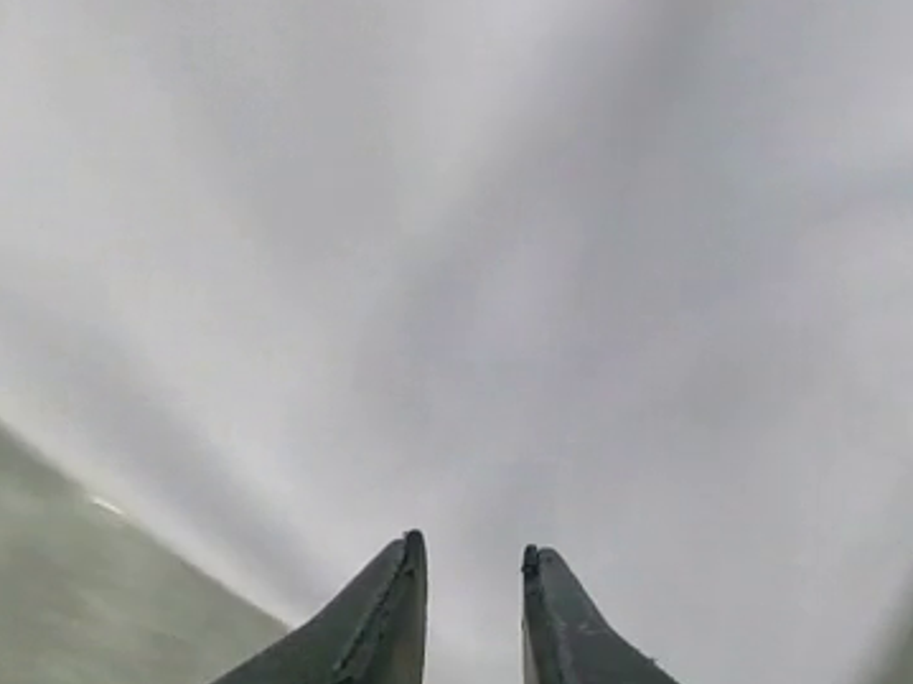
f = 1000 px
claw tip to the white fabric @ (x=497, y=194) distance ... 11.0 centimetres
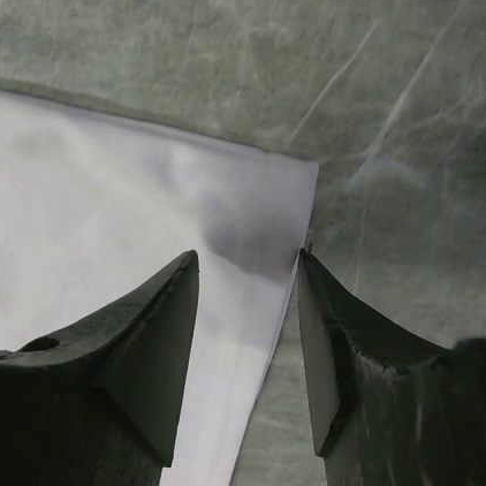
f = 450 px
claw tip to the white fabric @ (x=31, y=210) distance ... 7.9 centimetres
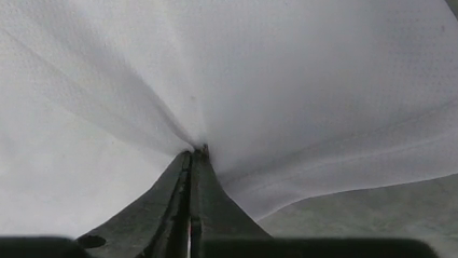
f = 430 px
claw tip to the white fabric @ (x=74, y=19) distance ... 6.1 centimetres
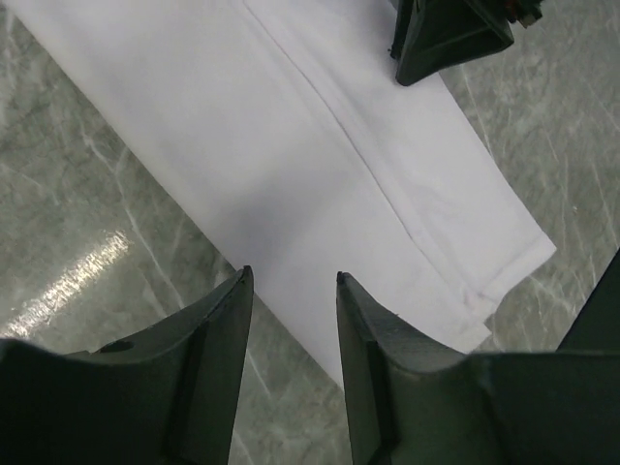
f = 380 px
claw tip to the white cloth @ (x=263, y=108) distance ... 15.2 centimetres
